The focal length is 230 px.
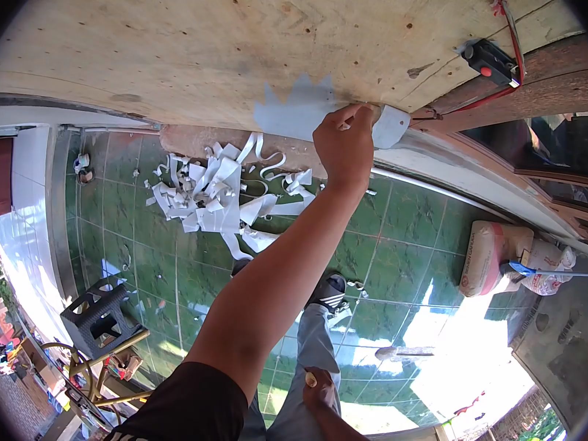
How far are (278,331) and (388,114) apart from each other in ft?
1.089

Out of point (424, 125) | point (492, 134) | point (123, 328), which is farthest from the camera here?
point (123, 328)

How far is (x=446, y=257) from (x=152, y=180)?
1.506 metres

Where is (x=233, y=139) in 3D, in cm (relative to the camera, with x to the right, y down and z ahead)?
(-24.8, -32.8, 85.9)

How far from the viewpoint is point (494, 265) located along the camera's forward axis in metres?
0.784

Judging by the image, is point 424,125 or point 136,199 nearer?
point 424,125

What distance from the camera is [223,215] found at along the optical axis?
3.002ft

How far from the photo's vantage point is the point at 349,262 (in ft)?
3.163

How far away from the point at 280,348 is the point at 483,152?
49.46 inches

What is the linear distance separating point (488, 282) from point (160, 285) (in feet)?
5.730

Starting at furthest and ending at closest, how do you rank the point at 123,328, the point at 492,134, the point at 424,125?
the point at 123,328 > the point at 492,134 > the point at 424,125

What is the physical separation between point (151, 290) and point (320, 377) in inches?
42.54

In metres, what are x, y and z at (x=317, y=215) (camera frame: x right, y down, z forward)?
(0.028, -0.005, 0.266)

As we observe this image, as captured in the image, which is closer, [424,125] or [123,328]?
[424,125]

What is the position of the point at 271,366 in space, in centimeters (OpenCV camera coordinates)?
(-13.6, 87.0, 114.2)

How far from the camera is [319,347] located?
71.8 cm

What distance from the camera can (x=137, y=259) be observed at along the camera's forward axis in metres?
1.055

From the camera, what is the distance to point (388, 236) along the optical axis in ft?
3.069

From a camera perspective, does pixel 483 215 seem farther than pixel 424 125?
Yes

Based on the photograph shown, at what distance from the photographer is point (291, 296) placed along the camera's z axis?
0.257m

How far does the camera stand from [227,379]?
18.1 cm

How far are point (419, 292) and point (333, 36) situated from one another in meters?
1.162

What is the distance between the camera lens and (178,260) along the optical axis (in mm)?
1025
